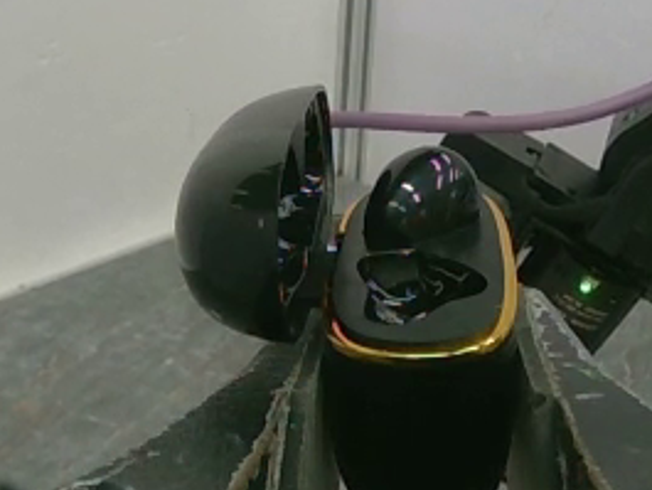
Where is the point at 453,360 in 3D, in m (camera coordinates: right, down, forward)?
(0.015, 0.013, 0.109)

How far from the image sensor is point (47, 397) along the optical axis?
2.234ft

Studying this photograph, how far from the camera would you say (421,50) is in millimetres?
998

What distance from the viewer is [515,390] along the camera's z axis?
0.115 m

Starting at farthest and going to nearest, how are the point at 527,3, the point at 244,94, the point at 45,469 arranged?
the point at 244,94 > the point at 527,3 > the point at 45,469

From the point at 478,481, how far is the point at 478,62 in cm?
87.2

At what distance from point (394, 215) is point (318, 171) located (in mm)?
11

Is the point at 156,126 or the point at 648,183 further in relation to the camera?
the point at 156,126

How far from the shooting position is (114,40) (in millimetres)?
837

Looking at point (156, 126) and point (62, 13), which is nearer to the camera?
point (62, 13)

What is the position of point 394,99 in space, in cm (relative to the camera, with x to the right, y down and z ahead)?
(7.6, -15.8, 104.0)

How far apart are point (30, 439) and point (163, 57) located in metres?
0.380

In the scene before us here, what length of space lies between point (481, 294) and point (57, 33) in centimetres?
73.9

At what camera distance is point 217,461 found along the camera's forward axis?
87 millimetres

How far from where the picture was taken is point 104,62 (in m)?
0.836

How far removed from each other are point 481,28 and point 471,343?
872mm

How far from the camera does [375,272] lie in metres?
0.119

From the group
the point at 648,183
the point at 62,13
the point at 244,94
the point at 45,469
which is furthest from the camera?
the point at 244,94

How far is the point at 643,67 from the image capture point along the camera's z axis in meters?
0.837

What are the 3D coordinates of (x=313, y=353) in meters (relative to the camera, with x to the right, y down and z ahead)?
(-0.001, 0.013, 0.119)

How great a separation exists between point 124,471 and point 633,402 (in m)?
0.052

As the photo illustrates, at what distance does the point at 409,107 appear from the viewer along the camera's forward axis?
1030 millimetres

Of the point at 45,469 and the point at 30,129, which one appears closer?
the point at 45,469
